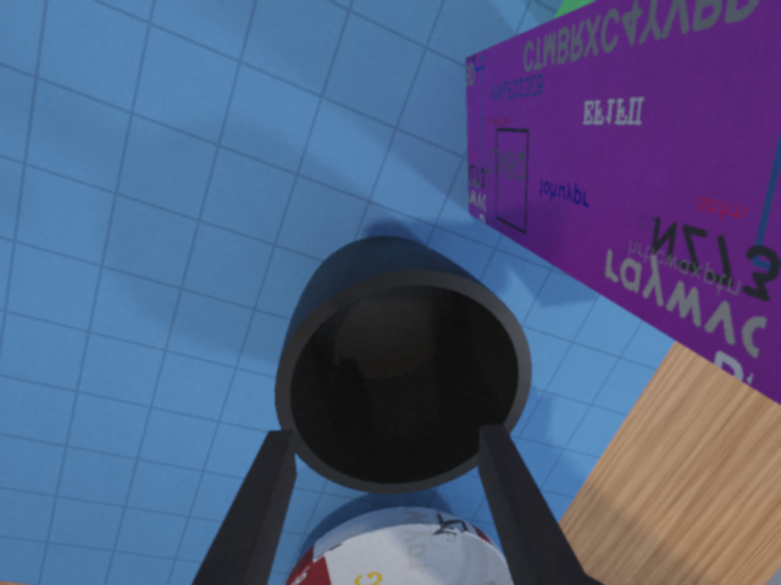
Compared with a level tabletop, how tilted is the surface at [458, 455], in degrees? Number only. 89
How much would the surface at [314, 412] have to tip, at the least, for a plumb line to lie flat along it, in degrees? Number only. 3
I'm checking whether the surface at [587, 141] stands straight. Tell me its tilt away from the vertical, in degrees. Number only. 0
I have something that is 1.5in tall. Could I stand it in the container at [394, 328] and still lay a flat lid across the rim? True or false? true
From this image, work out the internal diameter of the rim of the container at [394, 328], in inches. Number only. 2.7
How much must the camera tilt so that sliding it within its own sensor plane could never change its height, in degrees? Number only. 23
